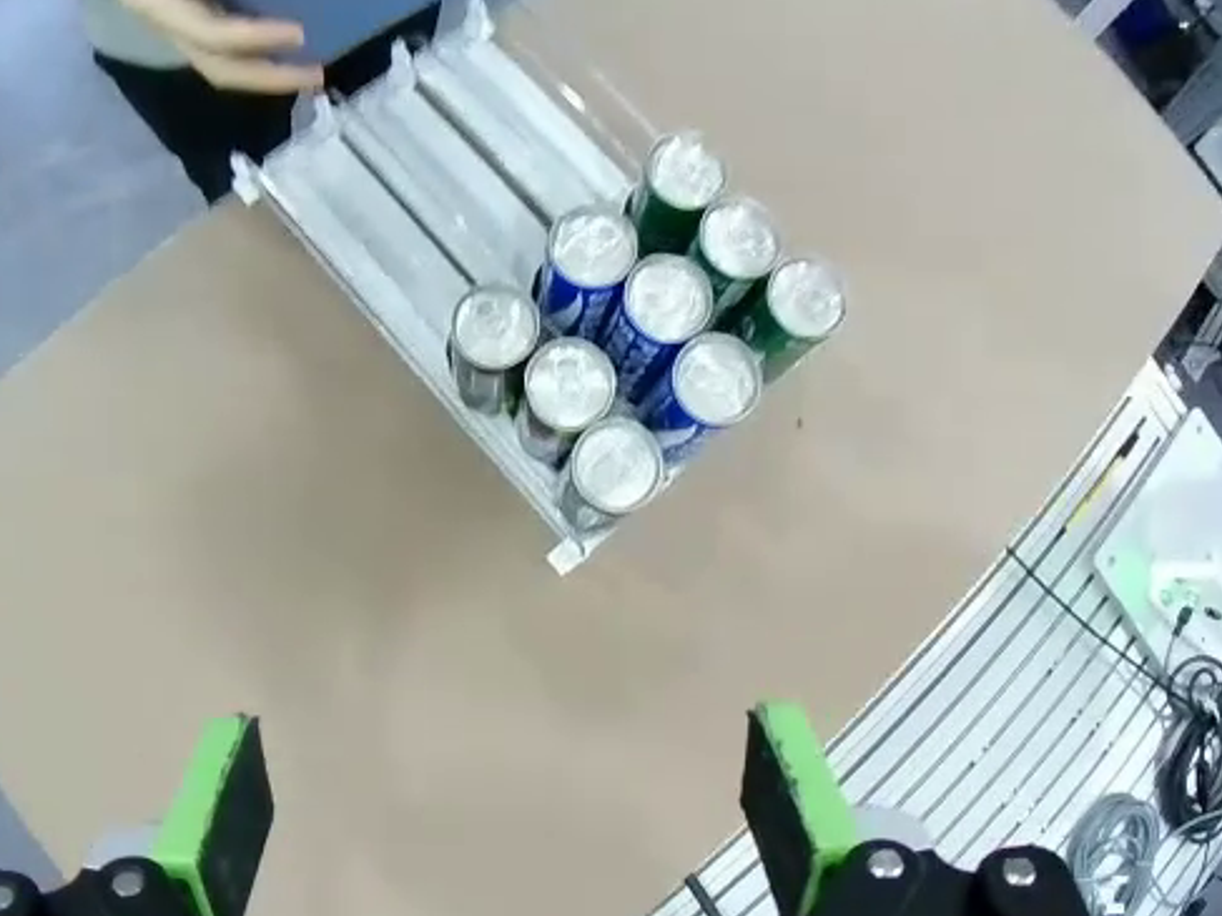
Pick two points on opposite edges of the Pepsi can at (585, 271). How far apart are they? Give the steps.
Real size: about 4.6 cm
Edge pixels: (546, 262), (624, 280)
Size in the image = sqrt((624 - 546)^2 + (280 - 262)^2) = 80 px
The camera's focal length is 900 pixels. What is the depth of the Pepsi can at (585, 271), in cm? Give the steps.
Depth = focal length * real size / size in the image = 900 * 4.6 / 80 = 51.8 cm
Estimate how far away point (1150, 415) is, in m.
0.81
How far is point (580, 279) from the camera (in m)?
0.51
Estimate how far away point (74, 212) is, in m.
1.57
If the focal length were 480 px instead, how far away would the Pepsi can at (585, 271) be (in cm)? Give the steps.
Depth = focal length * real size / size in the image = 480 * 4.6 / 80 = 27.6 cm
